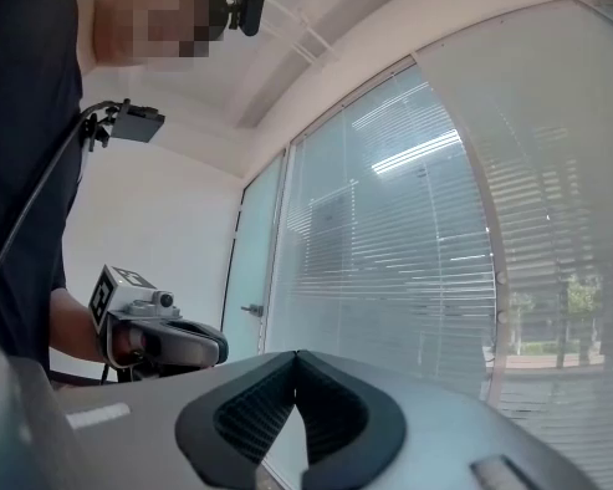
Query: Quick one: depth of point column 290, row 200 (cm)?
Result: about 116.9 cm
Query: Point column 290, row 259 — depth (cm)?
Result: about 101.0 cm
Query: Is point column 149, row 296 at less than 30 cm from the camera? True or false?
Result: true
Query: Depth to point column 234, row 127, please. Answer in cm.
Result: about 214.9 cm
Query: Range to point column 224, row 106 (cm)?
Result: about 188.7 cm
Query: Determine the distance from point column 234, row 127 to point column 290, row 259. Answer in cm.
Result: about 214.3 cm
